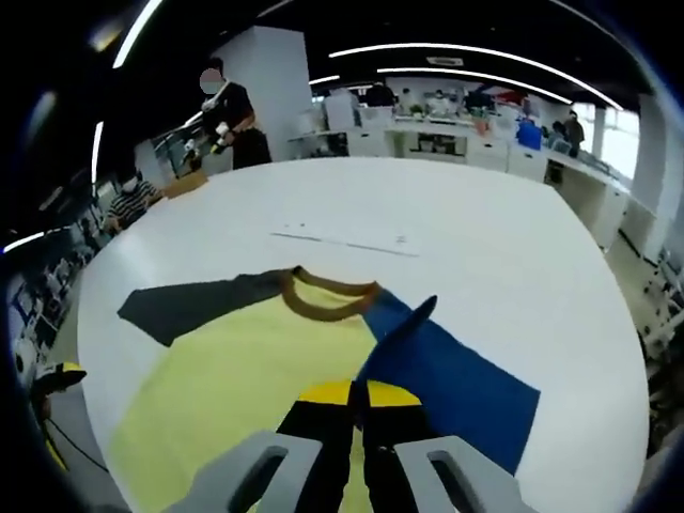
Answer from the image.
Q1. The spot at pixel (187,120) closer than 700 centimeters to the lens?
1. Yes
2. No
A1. 1.

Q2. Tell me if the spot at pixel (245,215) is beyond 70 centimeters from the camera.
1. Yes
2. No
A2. 2.

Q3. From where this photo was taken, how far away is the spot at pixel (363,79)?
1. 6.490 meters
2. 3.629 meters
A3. 2.

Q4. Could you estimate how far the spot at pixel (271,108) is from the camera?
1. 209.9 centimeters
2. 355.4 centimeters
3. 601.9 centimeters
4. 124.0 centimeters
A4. 1.

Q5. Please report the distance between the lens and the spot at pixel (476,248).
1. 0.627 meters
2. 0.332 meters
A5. 2.

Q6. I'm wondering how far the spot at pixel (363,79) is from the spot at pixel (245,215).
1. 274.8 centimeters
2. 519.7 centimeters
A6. 2.

